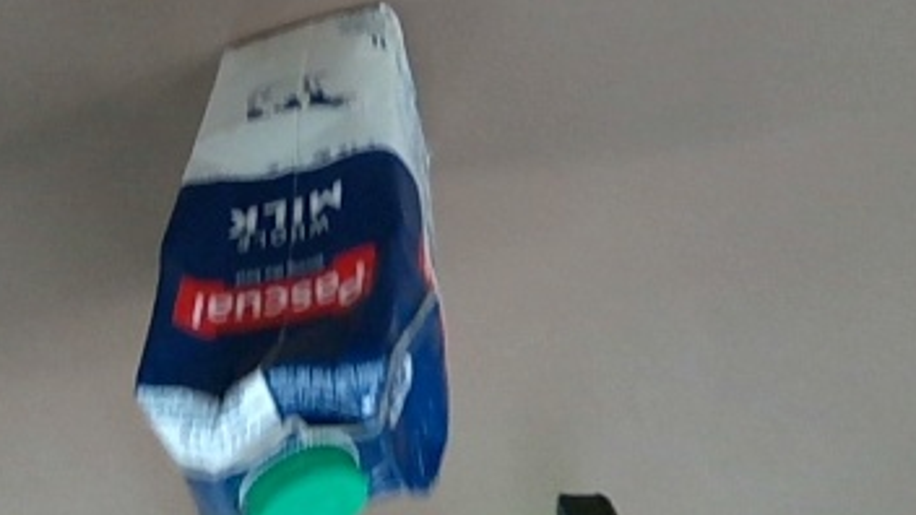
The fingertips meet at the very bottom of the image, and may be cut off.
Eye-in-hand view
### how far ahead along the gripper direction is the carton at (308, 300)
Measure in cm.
10.3

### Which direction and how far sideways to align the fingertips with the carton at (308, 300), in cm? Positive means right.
0.7

